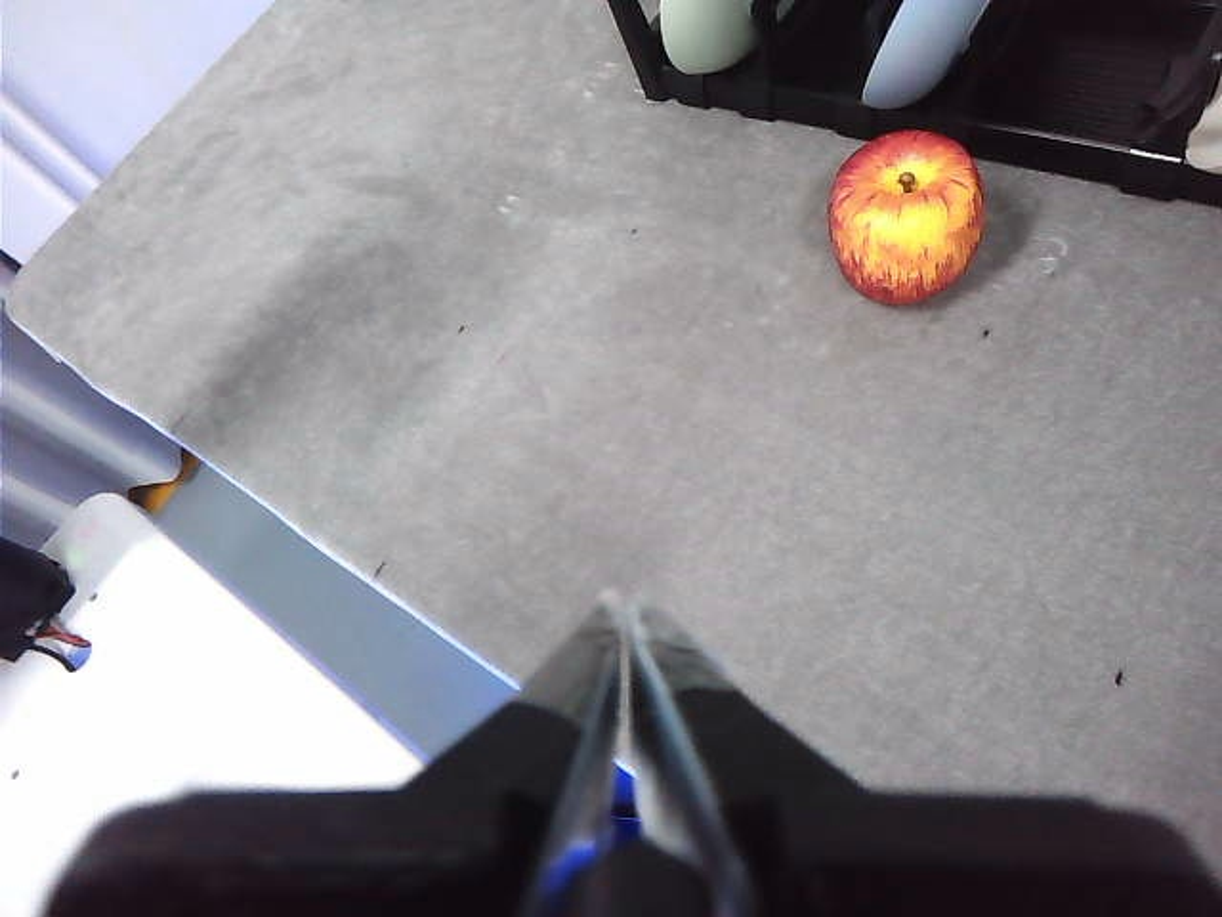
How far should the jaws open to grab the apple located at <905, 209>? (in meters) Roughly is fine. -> Approx. 0.07 m
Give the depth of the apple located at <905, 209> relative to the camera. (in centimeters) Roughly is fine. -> Approx. 38 cm
